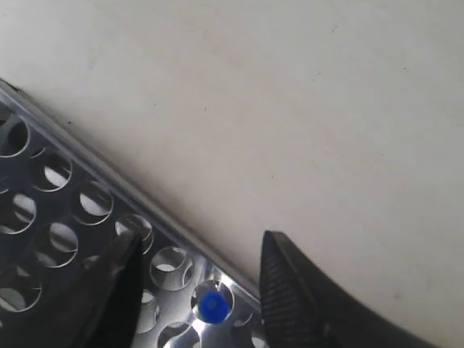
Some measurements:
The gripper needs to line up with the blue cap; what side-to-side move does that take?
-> Right: 5 mm.
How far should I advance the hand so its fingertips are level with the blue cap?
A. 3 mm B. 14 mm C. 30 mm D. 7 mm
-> C
